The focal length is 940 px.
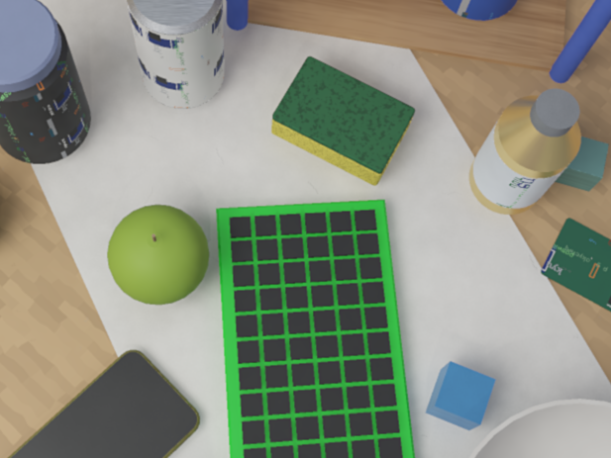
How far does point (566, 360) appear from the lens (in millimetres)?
702

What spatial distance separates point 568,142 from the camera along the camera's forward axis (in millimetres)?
646

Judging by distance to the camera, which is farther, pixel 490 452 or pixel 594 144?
pixel 594 144

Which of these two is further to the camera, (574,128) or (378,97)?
(378,97)

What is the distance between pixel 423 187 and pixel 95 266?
26.1 cm

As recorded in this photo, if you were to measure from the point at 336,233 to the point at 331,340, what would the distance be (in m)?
0.083

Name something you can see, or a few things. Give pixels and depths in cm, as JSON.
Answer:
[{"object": "bottle", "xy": [526, 151], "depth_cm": 64.7}, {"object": "jar", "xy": [32, 82], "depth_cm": 60.9}, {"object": "block", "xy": [585, 165], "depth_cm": 72.4}, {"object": "cube", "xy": [460, 396], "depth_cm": 65.3}]

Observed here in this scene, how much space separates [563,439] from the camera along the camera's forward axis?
65.8 cm

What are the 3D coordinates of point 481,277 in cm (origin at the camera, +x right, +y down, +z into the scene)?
(13.5, 3.7, 71.9)

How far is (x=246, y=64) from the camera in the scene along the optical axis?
2.506ft

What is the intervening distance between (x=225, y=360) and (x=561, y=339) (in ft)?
0.834

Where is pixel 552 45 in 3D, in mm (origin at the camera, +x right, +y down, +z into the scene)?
(206, -154, 783)

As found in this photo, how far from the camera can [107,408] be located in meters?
0.659

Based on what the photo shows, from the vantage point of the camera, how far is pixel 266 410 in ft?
2.169

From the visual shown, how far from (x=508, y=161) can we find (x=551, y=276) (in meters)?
0.114

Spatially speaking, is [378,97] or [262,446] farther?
[378,97]

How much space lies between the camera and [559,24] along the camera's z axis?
31.12 inches

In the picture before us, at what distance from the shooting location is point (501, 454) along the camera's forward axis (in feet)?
2.118
